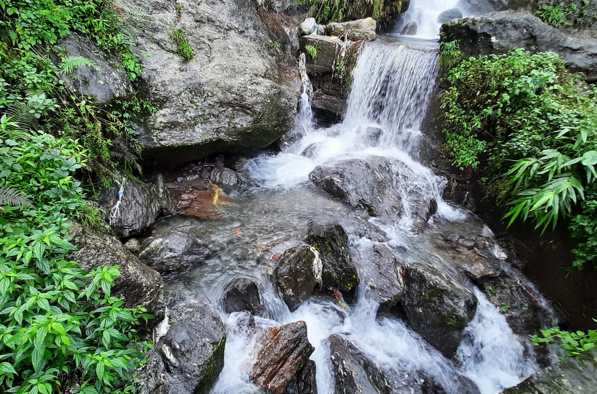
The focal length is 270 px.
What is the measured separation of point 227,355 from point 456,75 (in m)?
7.31

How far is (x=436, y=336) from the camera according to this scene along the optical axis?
4.18m

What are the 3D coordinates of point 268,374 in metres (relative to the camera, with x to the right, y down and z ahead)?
(-0.36, 2.13, 3.30)

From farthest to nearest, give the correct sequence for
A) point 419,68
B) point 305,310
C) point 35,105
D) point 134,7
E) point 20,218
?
point 419,68
point 134,7
point 305,310
point 35,105
point 20,218

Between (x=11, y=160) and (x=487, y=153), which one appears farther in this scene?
(x=487, y=153)

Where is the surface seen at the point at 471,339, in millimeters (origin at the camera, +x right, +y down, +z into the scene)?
(2664, 2204, 4278)

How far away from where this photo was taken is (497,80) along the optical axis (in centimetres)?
563

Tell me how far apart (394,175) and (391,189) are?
18.6 inches

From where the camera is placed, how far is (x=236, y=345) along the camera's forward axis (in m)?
3.58

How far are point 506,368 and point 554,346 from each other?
0.75 m

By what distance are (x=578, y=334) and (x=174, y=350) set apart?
4436 mm

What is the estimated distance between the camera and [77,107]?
4.00m

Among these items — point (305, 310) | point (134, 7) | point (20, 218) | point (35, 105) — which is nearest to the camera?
point (20, 218)

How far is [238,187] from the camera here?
21.6ft

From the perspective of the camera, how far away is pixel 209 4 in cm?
690

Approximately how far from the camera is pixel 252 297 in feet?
13.1

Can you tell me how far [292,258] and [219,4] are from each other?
22.7 ft

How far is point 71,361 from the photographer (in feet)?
6.61

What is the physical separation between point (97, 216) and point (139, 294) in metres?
1.34

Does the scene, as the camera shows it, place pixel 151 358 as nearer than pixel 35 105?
Yes

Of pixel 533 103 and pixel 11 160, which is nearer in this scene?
pixel 11 160

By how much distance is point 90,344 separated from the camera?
2143mm

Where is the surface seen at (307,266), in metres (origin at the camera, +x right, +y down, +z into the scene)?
(0.14, 1.12, 4.41)
